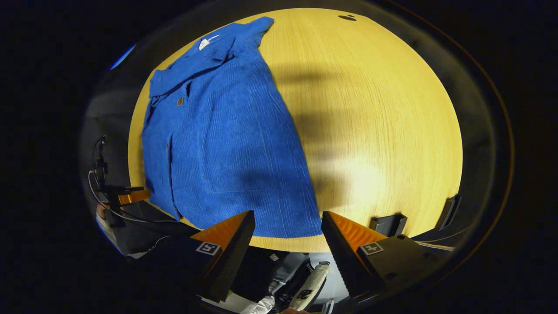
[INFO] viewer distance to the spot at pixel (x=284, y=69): 7 inches
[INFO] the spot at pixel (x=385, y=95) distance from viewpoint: 5 inches
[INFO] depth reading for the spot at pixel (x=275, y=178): 6 inches
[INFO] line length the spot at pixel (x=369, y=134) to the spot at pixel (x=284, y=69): 6 inches
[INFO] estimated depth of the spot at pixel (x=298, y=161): 6 inches
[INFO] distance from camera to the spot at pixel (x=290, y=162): 6 inches
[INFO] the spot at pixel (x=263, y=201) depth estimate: 7 inches
